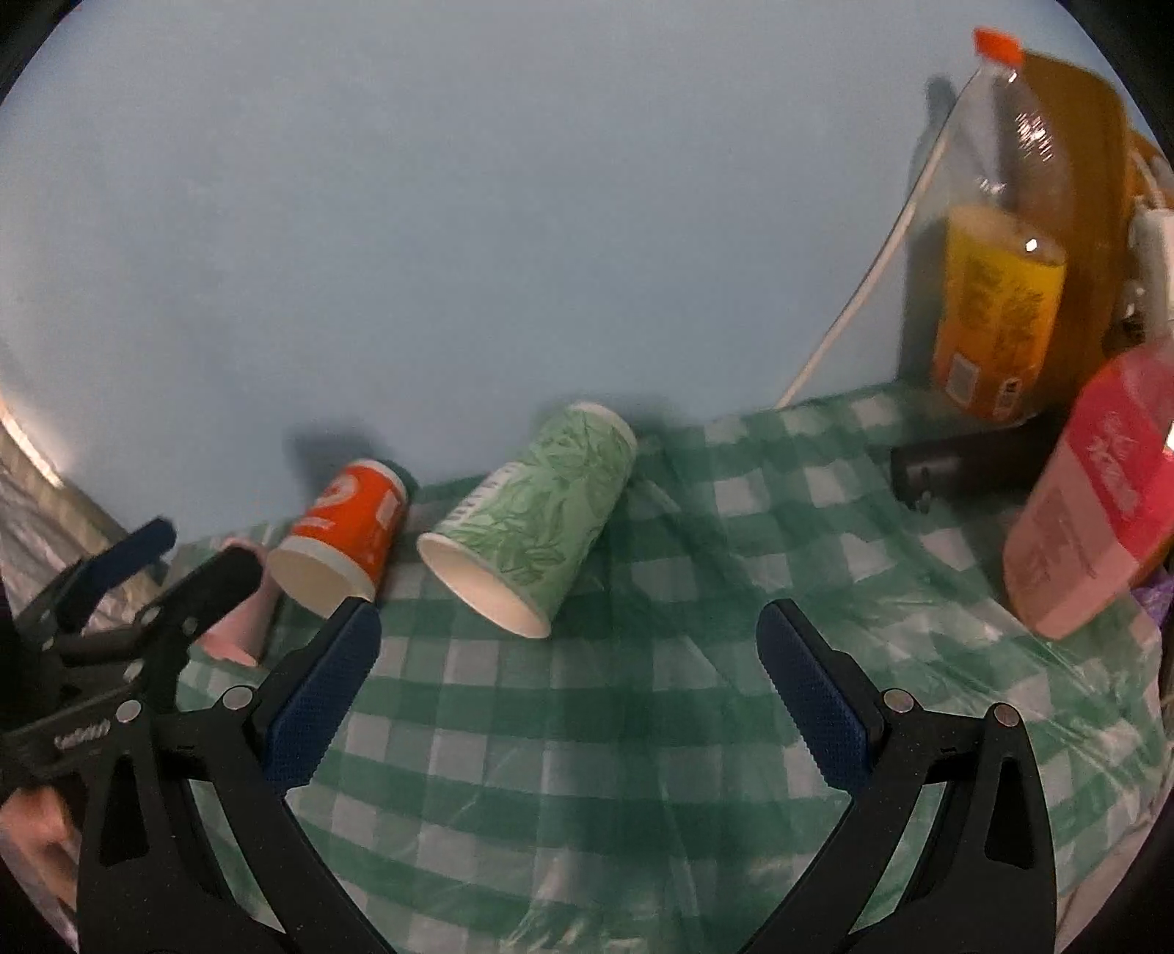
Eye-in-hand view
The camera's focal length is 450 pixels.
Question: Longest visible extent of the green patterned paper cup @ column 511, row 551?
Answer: Approximately 0.140 metres.

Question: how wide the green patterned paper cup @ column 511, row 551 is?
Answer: Approximately 0.067 metres.

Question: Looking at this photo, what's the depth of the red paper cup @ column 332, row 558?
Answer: Approximately 0.250 metres.

